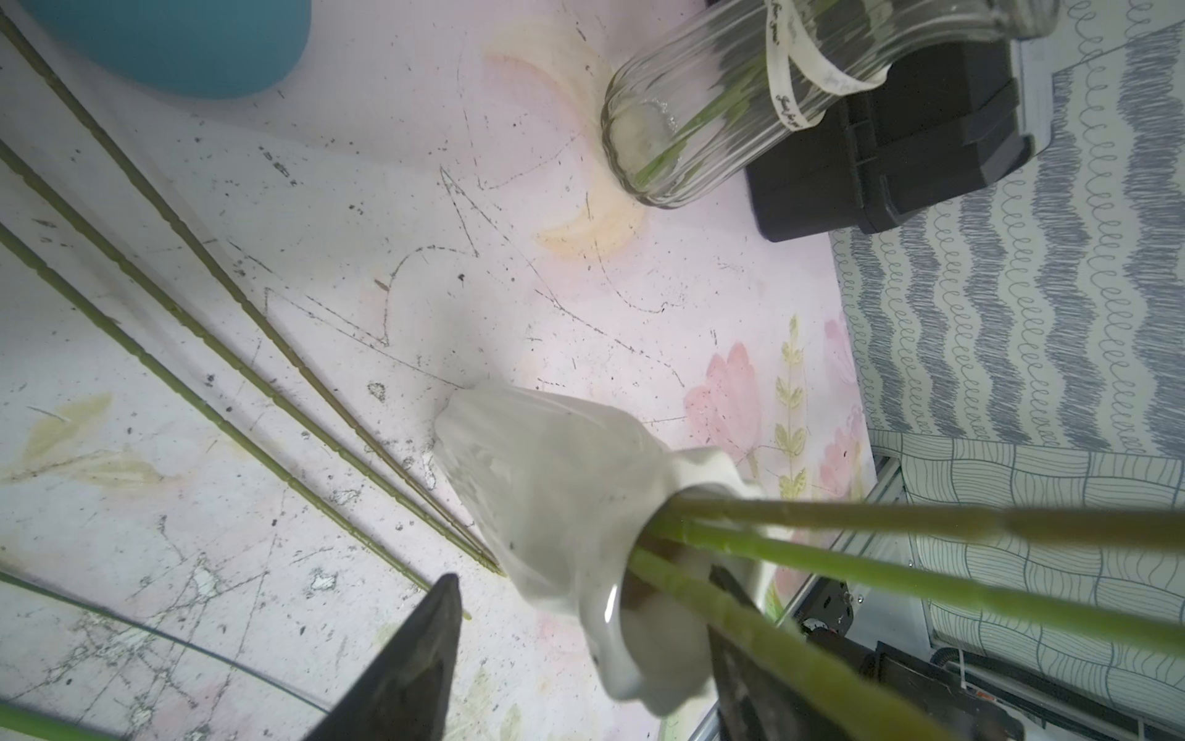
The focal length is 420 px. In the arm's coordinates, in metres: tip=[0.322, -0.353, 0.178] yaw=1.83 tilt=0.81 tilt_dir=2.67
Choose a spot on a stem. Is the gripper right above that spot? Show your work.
Stem: pixel (808, 665)
Going straight down, the gripper lands at: (584, 595)
Gap right in the image ~ 0.008 m
Gap up in the image ~ 0.004 m
Image right, in the arm's axes = (cos(yaw), sin(yaw)) = (cos(1.83), sin(1.83)) = (-0.256, 0.967)
Image up, in the arm's axes = (-sin(yaw), cos(yaw)) = (-0.967, -0.256)
Move = gap right * image right + gap up * image up = 0.008 * (-0.256, 0.967) + 0.004 * (-0.967, -0.256) = (-0.006, 0.007) m
Target = tip + move = (0.322, -0.353) + (-0.006, 0.007) = (0.316, -0.346) m
Length of the move = sqrt((-0.006)**2 + 0.007**2) = 0.009 m
Lined up (within 0.02 m)? 0.009 < 0.02, so yes
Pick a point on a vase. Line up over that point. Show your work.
Vase: pixel (693, 117)
Going straight down, the gripper lands at: (584, 595)
Gap right in the image ~ 0.133 m
Gap up in the image ~ 0.202 m
Image right, in the arm's axes = (cos(yaw), sin(yaw)) = (cos(1.83), sin(1.83)) = (-0.256, 0.967)
Image up, in the arm's axes = (-sin(yaw), cos(yaw)) = (-0.967, -0.256)
Move = gap right * image right + gap up * image up = 0.133 * (-0.256, 0.967) + 0.202 * (-0.967, -0.256) = (-0.229, 0.077) m
Target = tip + move = (0.322, -0.353) + (-0.229, 0.077) = (0.093, -0.276) m
Length of the move = sqrt((-0.229)**2 + 0.077**2) = 0.242 m
Lined up to begin with (within 0.02 m)? 0.242 >= 0.02, so no
